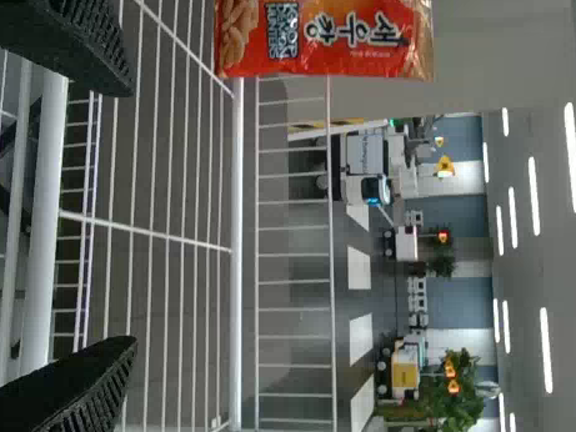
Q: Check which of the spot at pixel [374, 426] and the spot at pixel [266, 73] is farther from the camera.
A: the spot at pixel [374, 426]
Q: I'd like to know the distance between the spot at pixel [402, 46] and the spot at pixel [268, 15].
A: about 12.9 cm
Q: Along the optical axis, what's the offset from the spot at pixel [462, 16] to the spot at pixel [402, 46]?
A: about -104.1 cm
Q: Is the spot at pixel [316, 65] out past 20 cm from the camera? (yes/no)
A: yes
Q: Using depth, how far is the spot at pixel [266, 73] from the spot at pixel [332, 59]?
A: about 6.5 cm
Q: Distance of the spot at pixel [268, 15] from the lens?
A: about 46.1 cm
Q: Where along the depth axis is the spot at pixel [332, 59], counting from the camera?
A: about 46.9 cm
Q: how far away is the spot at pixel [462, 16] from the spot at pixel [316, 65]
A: about 123.9 cm
